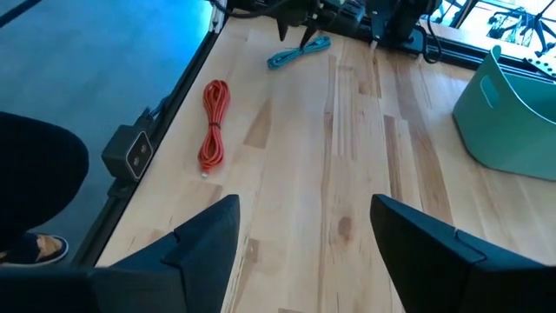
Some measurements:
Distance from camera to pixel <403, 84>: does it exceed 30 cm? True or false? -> True.
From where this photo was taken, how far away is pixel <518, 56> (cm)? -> Maybe 67.3 cm.
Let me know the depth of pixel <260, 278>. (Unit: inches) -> About 11.5 in from the camera.
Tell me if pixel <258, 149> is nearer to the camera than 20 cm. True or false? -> False.
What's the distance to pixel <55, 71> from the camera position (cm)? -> Pixel <55, 71> sits about 141.8 cm away.
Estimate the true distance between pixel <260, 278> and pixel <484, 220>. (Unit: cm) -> 32.4 cm or so.
